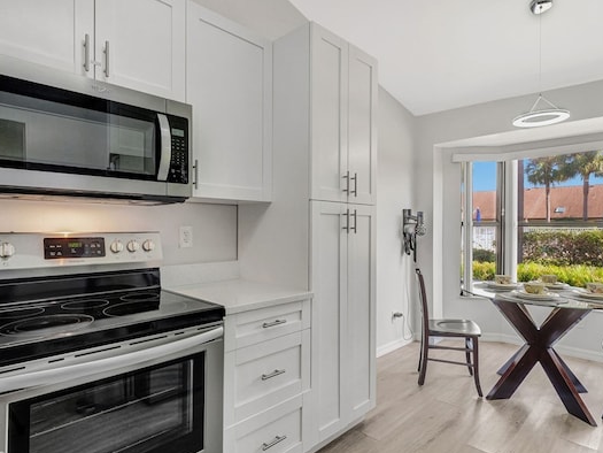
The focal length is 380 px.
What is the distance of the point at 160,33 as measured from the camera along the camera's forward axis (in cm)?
169

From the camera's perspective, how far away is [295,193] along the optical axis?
2017 mm

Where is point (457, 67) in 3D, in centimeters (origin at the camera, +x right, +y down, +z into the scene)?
(135, -138, 333)

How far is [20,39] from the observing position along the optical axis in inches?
53.0

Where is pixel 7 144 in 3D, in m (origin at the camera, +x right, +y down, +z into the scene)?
(-1.00, -0.28, 1.27)

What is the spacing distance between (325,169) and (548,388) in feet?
8.12

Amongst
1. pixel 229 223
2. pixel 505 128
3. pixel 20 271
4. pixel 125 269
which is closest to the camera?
pixel 20 271

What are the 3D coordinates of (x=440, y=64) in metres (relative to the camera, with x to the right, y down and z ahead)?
(1.20, -1.40, 3.32)

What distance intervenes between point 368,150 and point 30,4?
1755 mm

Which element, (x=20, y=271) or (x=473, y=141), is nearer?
(x=20, y=271)

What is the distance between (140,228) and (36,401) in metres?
0.99

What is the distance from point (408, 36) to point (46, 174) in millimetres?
2747

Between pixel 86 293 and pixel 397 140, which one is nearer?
pixel 86 293

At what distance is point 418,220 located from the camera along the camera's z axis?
4.01 meters

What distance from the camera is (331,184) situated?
6.85 feet

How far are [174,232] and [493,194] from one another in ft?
11.9

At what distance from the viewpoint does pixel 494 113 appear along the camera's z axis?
146 inches

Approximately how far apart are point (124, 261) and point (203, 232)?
51 centimetres

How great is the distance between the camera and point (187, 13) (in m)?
1.79

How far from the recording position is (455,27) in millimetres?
2848

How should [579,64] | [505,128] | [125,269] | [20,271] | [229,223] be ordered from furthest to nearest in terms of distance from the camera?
[505,128] > [579,64] > [229,223] > [125,269] > [20,271]

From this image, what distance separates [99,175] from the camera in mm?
1473

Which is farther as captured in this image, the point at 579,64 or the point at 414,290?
the point at 414,290
